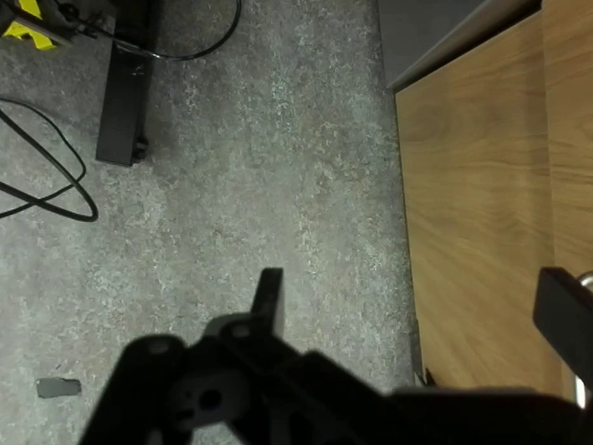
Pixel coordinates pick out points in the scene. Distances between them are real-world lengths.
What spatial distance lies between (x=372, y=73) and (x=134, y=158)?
506mm

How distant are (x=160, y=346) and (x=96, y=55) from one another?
98.2 cm

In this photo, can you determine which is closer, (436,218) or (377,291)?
(436,218)

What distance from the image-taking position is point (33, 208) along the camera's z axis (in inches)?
39.70

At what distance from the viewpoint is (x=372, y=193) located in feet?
3.24

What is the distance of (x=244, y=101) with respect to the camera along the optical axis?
964 millimetres

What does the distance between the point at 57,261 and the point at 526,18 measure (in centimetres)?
98.7

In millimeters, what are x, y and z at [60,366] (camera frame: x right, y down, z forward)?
(-519, 316, 1056)

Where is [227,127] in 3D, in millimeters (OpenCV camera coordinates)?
(-141, -195, 973)

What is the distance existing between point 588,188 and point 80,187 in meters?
0.94

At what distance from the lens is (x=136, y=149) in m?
0.94

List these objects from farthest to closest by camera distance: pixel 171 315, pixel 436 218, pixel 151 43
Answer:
1. pixel 171 315
2. pixel 151 43
3. pixel 436 218

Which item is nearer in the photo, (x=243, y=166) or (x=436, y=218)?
(x=436, y=218)

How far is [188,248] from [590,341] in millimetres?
943

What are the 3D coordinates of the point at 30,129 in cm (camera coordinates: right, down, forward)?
(-53.7, -18.8, 97.5)

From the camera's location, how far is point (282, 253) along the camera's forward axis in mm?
1013

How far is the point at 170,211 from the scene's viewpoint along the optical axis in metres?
1.00

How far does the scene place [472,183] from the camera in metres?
0.51

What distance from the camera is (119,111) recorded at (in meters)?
0.91

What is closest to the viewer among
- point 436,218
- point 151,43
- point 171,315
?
point 436,218

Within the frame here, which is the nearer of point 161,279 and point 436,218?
point 436,218

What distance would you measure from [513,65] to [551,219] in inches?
5.26

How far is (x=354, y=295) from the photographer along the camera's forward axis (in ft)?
3.37
